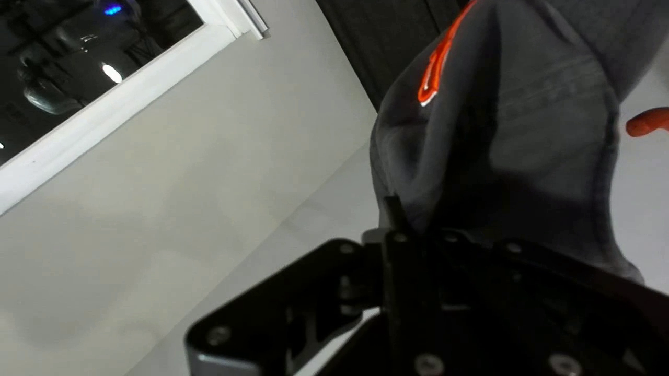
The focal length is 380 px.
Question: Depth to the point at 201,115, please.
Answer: 118.9 cm

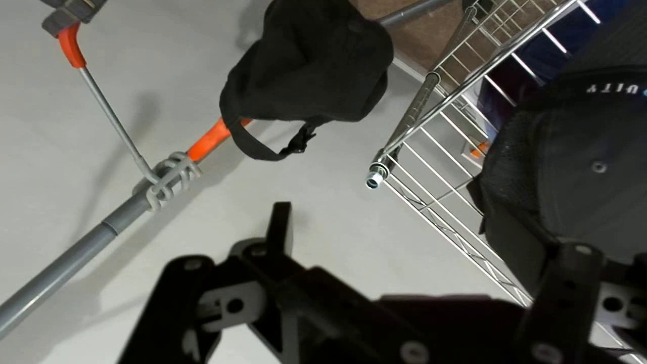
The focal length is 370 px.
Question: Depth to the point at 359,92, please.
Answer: 32.7 cm

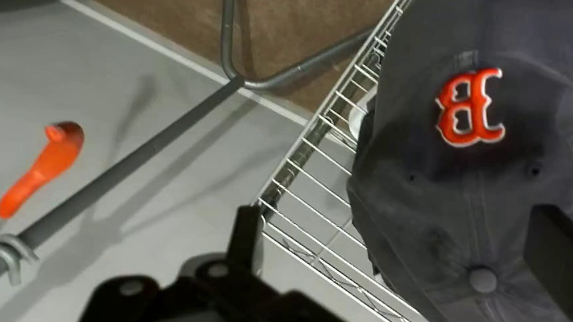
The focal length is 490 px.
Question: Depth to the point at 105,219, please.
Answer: 90.6 cm

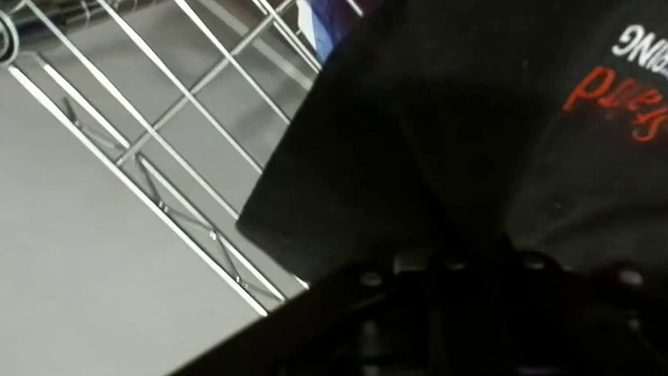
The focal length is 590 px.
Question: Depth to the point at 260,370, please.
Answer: 9.5 cm

